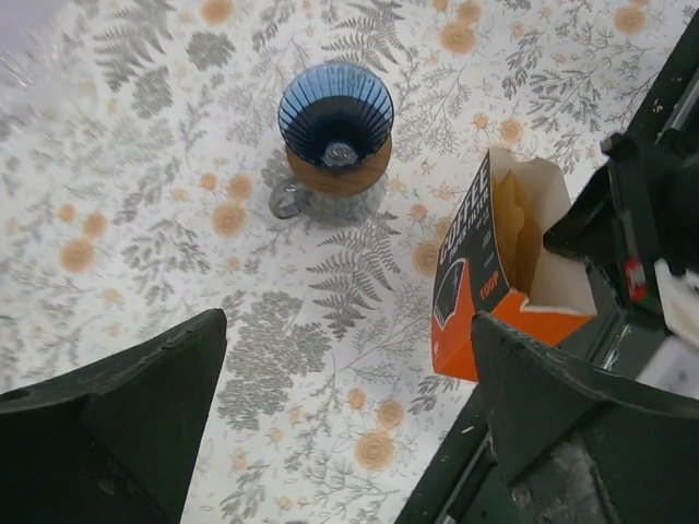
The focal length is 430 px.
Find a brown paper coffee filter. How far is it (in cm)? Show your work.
Pixel: (508, 215)
Opposite edges: (504, 177), (516, 278)
Size in pixels = sqrt((516 - 504)**2 + (278 - 177)**2) = 102 px
Real size ~ 7.6 cm
Depth = focal length * real size / size in pixels = 430 * 7.6 / 102 = 32.0 cm
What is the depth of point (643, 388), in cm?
8.2
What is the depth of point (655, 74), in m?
0.52
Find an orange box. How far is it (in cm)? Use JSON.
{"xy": [472, 284], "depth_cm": 29.6}
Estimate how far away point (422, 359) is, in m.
0.46
